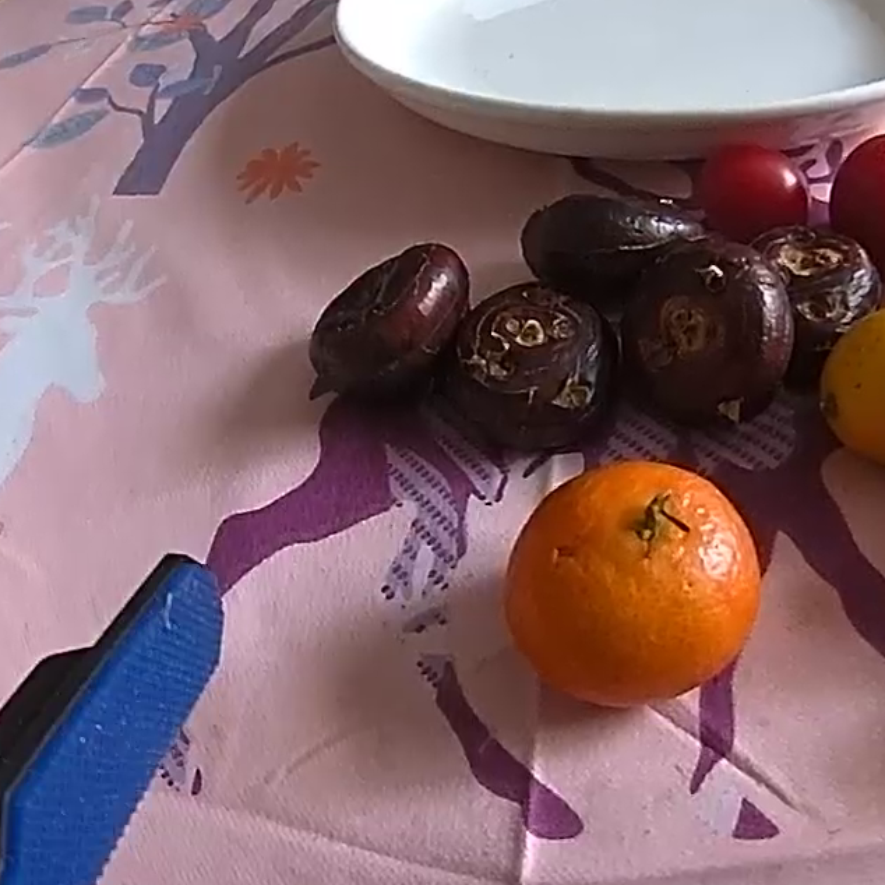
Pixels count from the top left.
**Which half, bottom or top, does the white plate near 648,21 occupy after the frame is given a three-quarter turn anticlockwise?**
bottom

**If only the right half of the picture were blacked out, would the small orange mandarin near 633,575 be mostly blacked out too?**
yes

